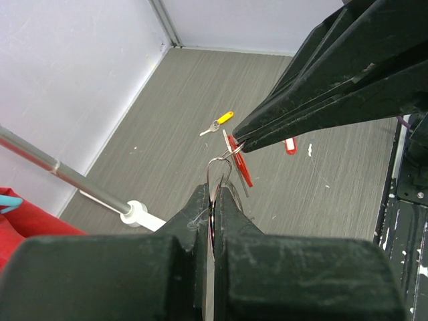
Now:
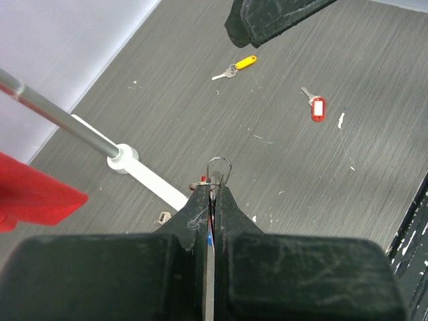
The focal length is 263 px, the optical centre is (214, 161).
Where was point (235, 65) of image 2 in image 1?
[217, 121]
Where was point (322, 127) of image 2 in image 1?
[296, 158]
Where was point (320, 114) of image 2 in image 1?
[292, 147]
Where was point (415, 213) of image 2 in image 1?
[385, 213]
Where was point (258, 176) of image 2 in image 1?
[252, 207]
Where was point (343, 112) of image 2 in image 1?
[310, 143]
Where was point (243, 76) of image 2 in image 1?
[225, 129]
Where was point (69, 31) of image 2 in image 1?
[77, 116]
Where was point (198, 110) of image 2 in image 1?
[193, 162]
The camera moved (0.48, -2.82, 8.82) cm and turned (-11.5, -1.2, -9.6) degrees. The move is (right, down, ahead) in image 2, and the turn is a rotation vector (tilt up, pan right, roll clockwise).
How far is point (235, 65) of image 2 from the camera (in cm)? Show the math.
In image 1: (217, 121)
Lens distortion: small
Corrected for the turn = (217, 121) rotated by (11.5, 1.2, 9.6) degrees = (234, 66)
Disparity in x = 234 - 235 = -1 px, too small to triangulate
Depth by eye ≈ 55.6 cm
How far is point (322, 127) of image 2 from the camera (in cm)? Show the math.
In image 1: (296, 158)
Lens distortion: small
Corrected for the turn = (296, 158) rotated by (11.5, 1.2, 9.6) degrees = (307, 119)
Disparity in x = 307 - 322 = -15 px
Pixels from centre = 307 - 214 = 93 px
Depth = (focal length × move right - pixels from centre × move ahead) / disparity = (263 × 0.48 - 93 × 8.82) / (-15) = (126.24 - 820.26) / (-15) = -694.02 / (-15) = 46.3 cm
